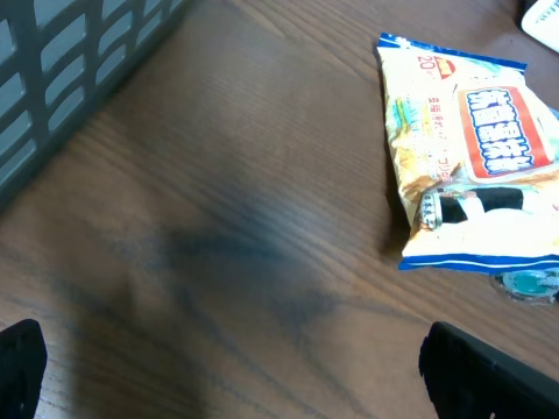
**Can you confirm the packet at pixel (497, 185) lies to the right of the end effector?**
Yes.

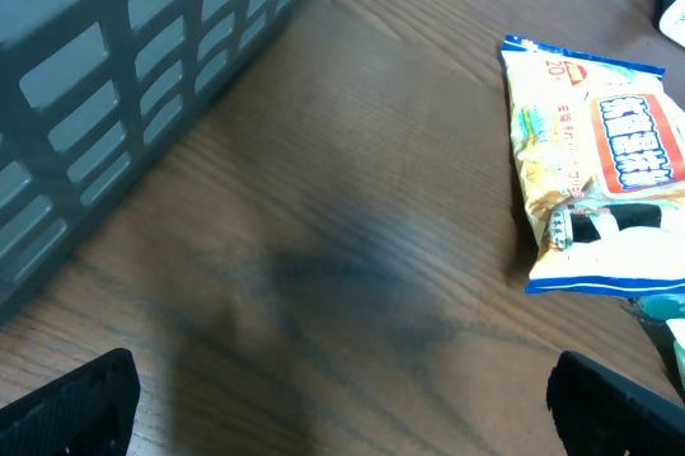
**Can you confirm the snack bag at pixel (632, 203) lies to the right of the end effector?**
Yes.

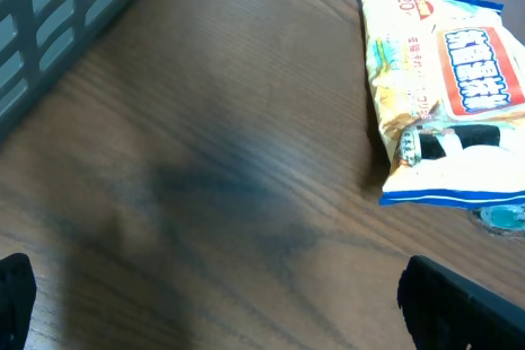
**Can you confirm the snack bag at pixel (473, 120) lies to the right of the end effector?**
Yes.

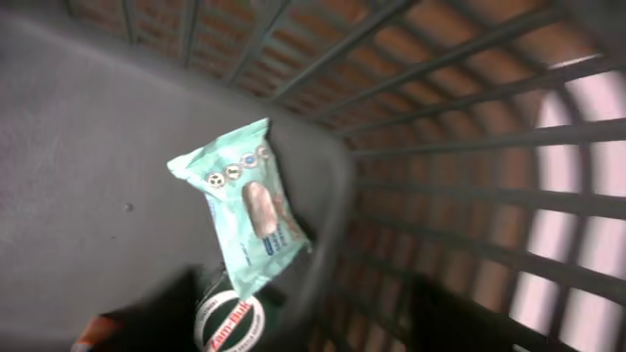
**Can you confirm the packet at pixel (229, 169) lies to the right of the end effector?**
No.

